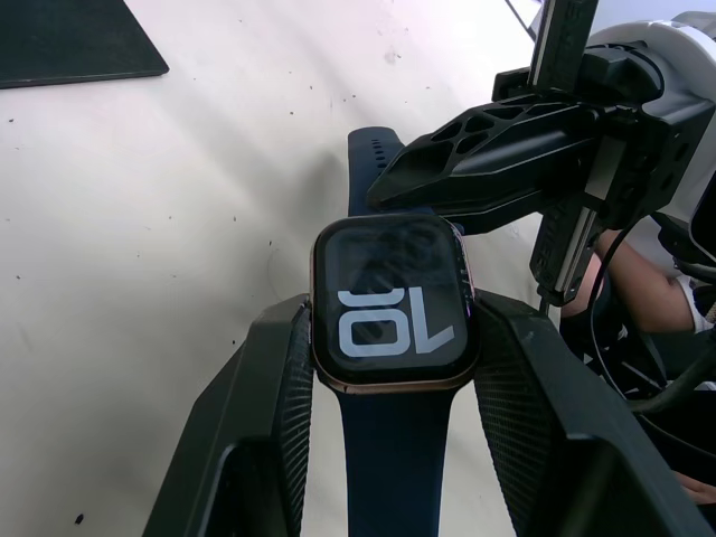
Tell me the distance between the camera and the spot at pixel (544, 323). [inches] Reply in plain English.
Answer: The depth of the spot at pixel (544, 323) is 3.0 in.
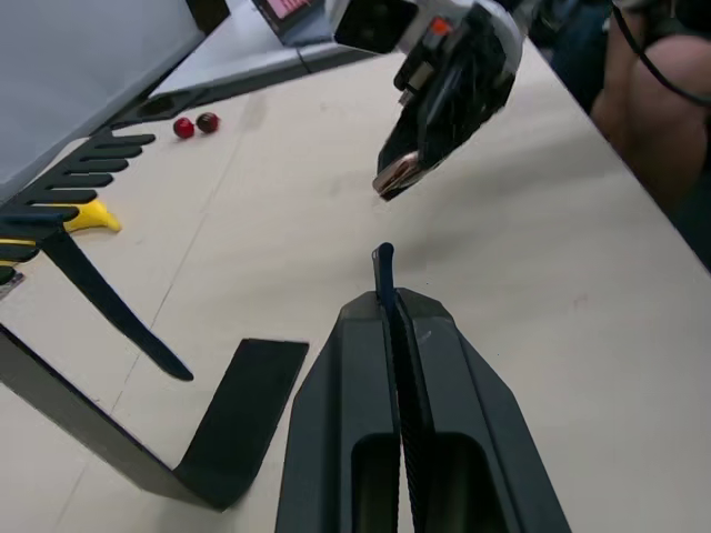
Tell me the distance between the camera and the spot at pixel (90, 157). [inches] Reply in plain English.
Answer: The depth of the spot at pixel (90, 157) is 6.8 in.
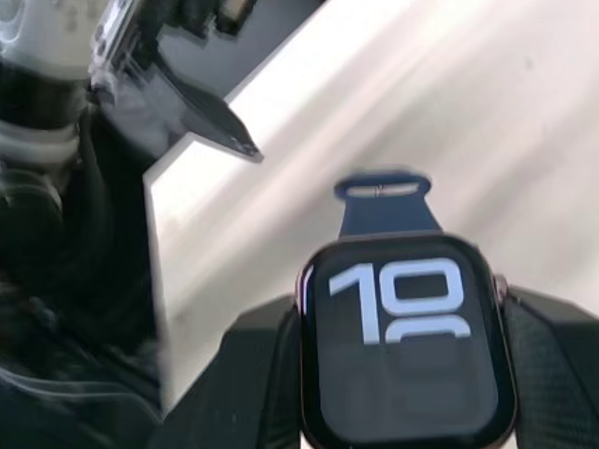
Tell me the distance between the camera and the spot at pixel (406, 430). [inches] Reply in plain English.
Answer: The depth of the spot at pixel (406, 430) is 3.1 in.
